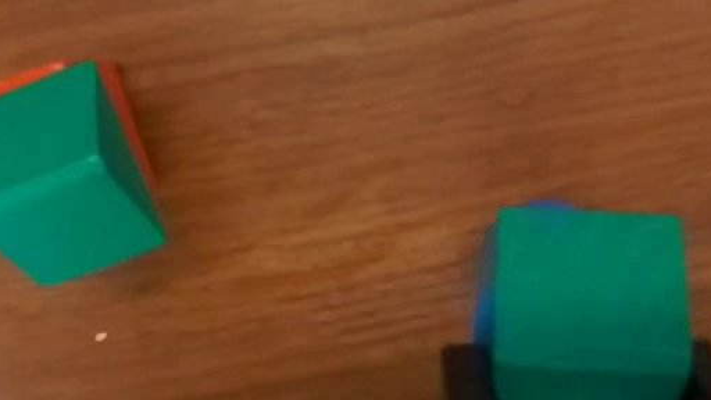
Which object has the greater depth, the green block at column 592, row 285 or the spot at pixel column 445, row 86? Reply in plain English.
My answer is the spot at pixel column 445, row 86.
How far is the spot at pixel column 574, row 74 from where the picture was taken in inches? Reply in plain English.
It's about 9.4 inches away.
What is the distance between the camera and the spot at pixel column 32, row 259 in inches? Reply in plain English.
The spot at pixel column 32, row 259 sits about 8.7 inches away.
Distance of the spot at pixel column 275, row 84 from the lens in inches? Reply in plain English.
Roughly 9.8 inches from the viewpoint.
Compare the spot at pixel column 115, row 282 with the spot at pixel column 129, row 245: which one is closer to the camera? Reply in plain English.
The spot at pixel column 129, row 245 sits closer.
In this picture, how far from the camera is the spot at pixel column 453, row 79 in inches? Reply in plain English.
That's 9.6 inches.
